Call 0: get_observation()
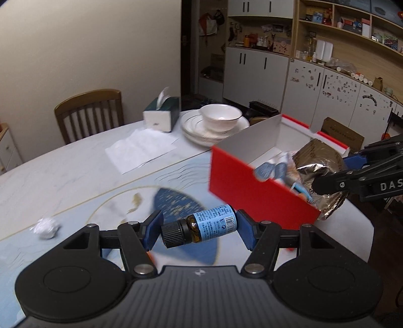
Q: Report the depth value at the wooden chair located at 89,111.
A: 104.3cm
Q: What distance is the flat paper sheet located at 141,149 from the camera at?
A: 50.4cm
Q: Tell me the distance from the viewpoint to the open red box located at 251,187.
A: 29.3cm
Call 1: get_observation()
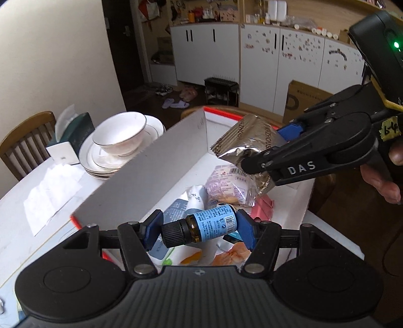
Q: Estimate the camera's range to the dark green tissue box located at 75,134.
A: 40.2cm
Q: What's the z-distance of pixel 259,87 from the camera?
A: 174.0cm
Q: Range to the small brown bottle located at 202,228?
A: 13.3cm
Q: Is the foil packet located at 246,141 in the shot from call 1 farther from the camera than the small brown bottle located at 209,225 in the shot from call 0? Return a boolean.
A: True
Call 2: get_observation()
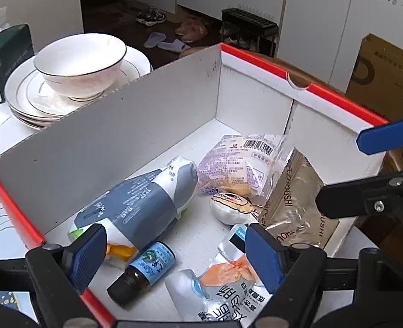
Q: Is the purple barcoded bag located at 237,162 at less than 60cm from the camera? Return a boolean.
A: True
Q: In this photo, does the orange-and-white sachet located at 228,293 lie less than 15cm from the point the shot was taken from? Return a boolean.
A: False
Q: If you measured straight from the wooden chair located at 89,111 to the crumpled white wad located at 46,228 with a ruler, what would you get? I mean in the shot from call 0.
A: 102.1cm
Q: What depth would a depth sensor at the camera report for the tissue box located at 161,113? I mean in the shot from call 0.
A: 54.8cm
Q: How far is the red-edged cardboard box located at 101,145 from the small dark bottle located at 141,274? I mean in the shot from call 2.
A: 12.2cm
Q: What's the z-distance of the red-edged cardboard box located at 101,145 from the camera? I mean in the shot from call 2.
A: 29.2cm
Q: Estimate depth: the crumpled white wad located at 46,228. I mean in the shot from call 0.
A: 25.3cm
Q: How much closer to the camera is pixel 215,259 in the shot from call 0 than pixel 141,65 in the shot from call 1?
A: 243.7cm
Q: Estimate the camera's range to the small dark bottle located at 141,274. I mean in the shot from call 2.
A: 24.7cm
